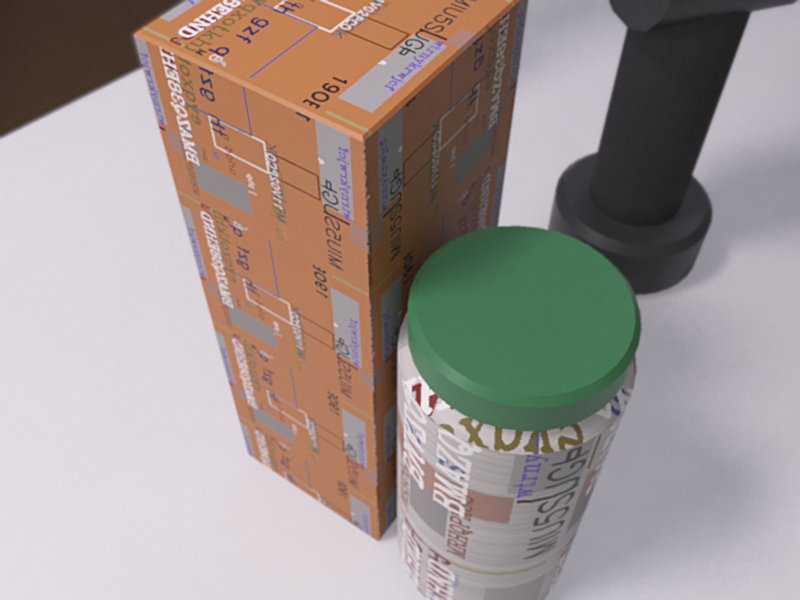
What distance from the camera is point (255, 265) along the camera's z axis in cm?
24.2

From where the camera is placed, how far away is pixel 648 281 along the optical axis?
0.403m

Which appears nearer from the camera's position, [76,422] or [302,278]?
[302,278]

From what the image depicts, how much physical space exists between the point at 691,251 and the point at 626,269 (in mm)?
32

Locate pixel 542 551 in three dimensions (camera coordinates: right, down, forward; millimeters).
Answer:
(45, 79, 267)

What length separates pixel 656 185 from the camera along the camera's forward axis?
14.81 inches

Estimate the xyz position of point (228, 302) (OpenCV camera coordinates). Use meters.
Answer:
(-0.055, 0.001, 0.269)

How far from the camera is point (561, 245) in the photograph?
0.232 metres

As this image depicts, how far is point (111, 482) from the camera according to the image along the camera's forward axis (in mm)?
350

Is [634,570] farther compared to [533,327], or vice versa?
[634,570]

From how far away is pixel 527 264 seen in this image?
227mm

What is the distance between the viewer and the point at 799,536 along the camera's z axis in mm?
337

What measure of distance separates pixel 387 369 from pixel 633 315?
75 millimetres

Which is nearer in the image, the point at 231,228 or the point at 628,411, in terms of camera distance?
the point at 231,228

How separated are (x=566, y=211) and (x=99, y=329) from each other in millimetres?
229

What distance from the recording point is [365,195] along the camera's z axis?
189 mm

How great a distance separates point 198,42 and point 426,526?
16.1cm
